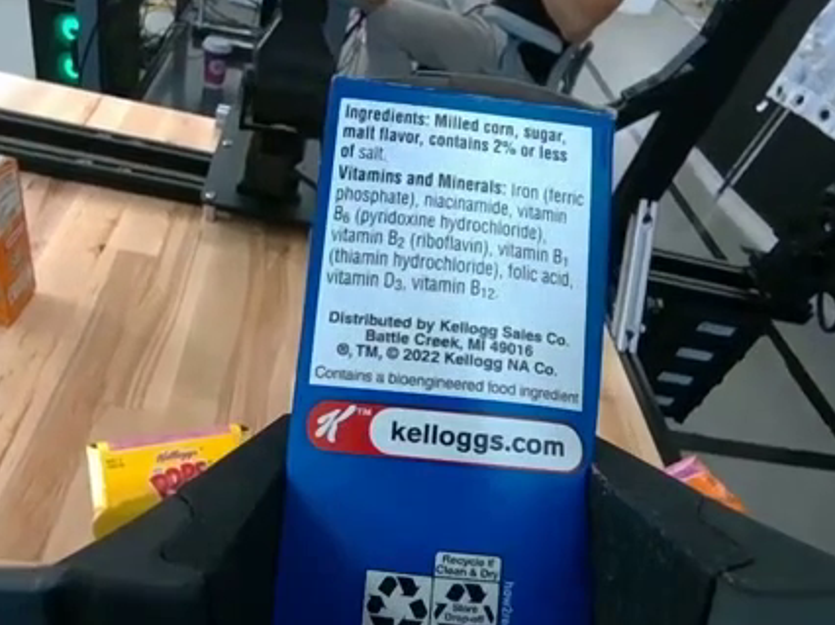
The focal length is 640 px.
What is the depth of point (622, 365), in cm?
62.3
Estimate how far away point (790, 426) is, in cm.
209.1
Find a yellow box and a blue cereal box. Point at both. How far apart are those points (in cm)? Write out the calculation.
Yellow box: at (144, 467), depth ≈ 27.5 cm
Blue cereal box: at (436, 576), depth ≈ 8.2 cm
Gap in the image plane ≈ 10.9 cm
Depth gap = 27.5 - 8.2 = 19.3 cm
Distance = √(gap in the image plane² + depth gap²) = √(10.9² + 19.3²) = 22.2 cm
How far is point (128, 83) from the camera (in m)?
2.022
